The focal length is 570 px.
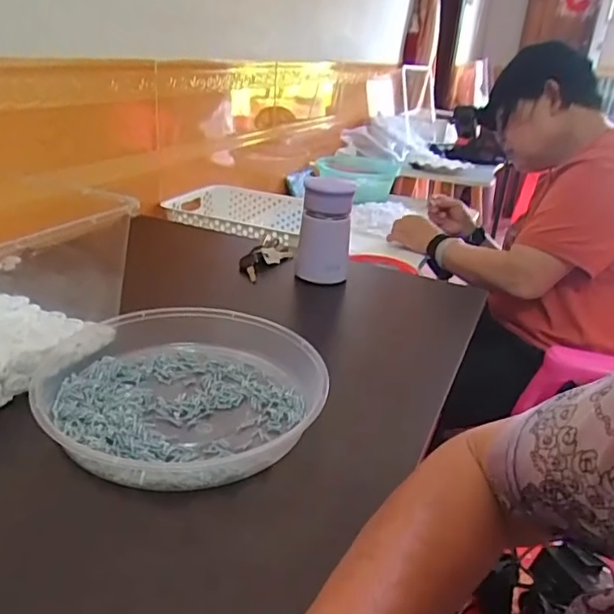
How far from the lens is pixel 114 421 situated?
1.477 feet

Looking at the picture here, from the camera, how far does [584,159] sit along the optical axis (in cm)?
100.4

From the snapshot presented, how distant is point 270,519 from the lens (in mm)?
385

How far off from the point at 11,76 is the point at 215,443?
0.610 m

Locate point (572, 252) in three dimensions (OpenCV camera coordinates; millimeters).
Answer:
(473, -97, 1007)

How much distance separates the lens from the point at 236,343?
58.2 centimetres

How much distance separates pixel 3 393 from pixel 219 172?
1.151m

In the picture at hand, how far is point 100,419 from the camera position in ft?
1.492

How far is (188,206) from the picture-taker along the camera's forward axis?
3.826 feet

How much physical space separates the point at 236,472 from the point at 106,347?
0.757ft

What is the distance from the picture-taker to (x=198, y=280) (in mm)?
964

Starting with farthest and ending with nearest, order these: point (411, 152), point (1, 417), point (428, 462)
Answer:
point (411, 152)
point (1, 417)
point (428, 462)

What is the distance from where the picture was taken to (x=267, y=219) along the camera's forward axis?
1.255m

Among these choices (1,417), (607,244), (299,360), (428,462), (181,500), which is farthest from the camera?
(607,244)

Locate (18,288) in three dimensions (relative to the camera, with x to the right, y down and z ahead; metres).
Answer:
(-0.372, -0.023, 0.729)

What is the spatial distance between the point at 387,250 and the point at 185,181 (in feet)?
1.945

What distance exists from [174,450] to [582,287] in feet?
2.815

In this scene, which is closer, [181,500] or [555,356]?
[181,500]

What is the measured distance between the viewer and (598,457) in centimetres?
27.2

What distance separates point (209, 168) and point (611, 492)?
1.360 m

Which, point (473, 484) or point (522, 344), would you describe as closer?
point (473, 484)

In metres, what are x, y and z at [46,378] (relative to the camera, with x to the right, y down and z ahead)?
(-0.230, 0.063, 0.499)

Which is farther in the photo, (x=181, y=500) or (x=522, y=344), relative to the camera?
(x=522, y=344)
